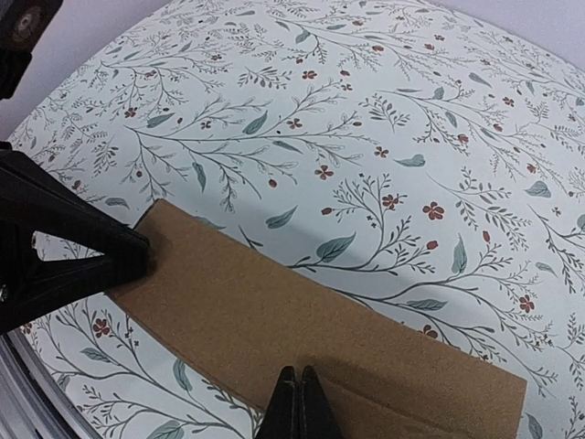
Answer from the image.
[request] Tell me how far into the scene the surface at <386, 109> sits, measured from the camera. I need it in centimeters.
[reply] approximately 28.3 cm
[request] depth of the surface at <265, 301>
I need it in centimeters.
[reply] approximately 11.0 cm
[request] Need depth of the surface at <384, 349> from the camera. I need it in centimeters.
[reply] approximately 9.8 cm
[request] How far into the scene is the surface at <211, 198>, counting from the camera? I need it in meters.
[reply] approximately 0.246 m
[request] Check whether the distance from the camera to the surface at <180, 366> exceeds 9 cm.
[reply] yes
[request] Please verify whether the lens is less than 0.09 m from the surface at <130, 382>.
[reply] no
